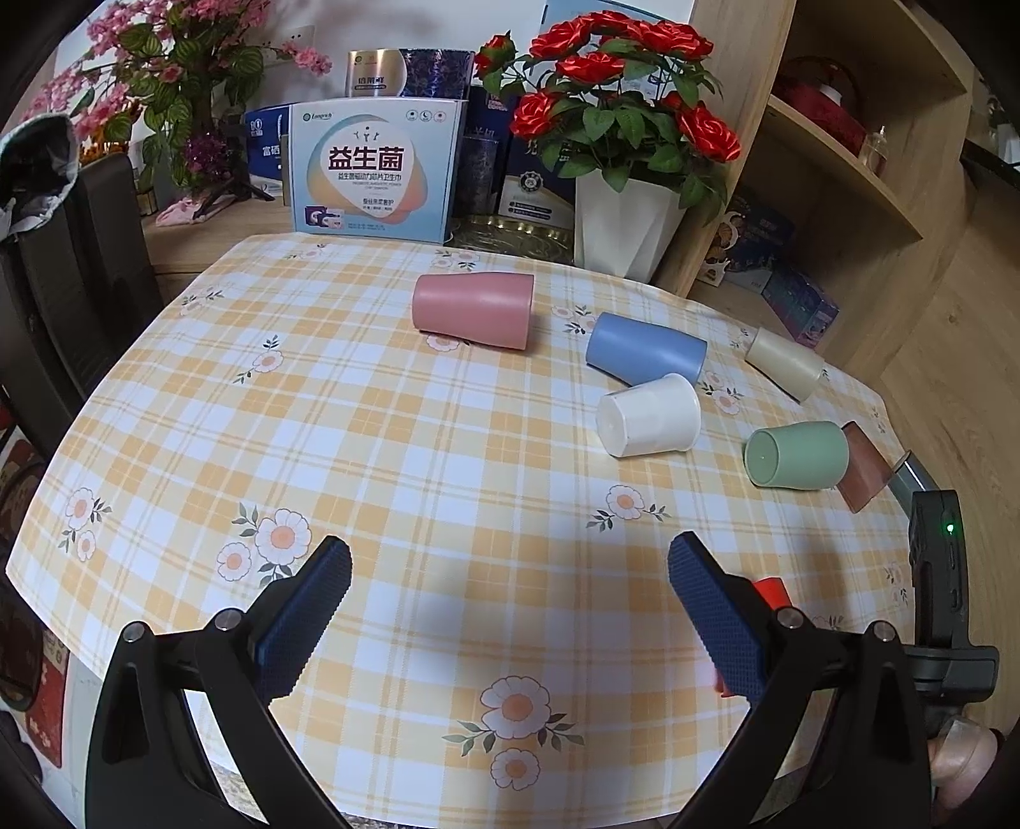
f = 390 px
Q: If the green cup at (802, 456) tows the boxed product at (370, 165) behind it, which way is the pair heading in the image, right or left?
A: right
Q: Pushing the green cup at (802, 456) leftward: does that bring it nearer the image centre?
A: yes
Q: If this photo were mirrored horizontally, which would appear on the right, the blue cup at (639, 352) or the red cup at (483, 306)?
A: the red cup
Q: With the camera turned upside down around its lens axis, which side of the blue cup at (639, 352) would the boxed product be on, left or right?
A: right
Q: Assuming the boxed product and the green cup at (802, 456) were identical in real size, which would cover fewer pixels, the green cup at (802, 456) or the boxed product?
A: the boxed product
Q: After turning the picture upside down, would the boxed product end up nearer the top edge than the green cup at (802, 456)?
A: no
